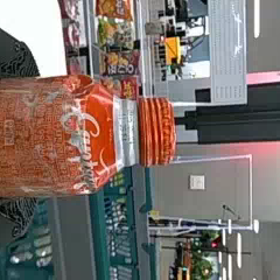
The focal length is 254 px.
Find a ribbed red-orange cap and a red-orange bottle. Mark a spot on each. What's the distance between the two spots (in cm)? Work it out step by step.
Ribbed red-orange cap: pixel (156, 132), depth ≈ 13.0 cm
Red-orange bottle: pixel (42, 137), depth ≈ 11.5 cm
Offset in the image plane ≈ 5.3 cm
Depth offset = 13.0 - 11.5 = 1.5 cm
Straight-line distance = sqrt(offset in the image plane^2 + depth offset^2) = sqrt(5.3^2 + 1.5^2) = 5.5 cm
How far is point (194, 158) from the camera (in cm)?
221.0
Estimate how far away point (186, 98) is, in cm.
205.0
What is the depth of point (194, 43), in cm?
773.5
